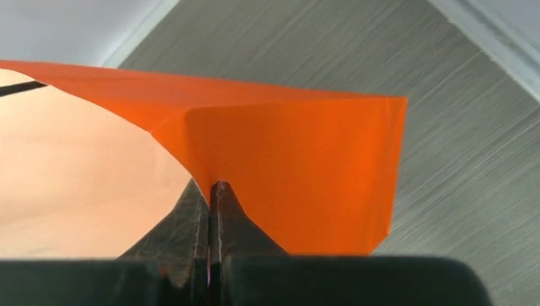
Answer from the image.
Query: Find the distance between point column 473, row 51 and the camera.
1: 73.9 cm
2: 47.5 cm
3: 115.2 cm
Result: 2: 47.5 cm
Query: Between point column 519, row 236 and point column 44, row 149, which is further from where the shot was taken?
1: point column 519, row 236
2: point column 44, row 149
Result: 1: point column 519, row 236
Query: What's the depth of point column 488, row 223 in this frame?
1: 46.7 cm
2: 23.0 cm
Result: 1: 46.7 cm
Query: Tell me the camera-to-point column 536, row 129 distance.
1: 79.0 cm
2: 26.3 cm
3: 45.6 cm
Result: 3: 45.6 cm
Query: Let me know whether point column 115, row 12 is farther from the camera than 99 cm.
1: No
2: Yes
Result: 1: No
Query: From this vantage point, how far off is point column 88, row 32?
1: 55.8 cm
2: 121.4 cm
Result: 1: 55.8 cm
